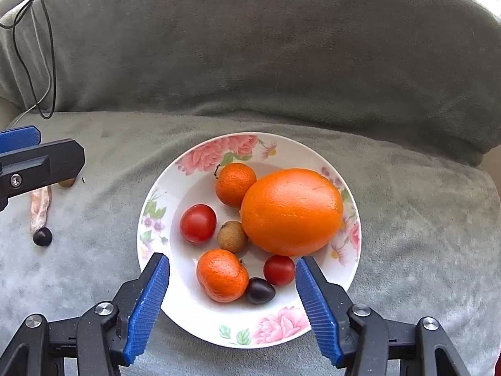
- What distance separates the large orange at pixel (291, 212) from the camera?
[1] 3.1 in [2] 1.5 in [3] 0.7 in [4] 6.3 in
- 4
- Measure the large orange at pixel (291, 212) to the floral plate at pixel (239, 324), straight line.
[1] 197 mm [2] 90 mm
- 2
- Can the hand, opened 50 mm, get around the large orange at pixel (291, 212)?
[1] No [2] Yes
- 1
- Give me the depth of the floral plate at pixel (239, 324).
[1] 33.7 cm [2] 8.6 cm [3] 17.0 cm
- 3
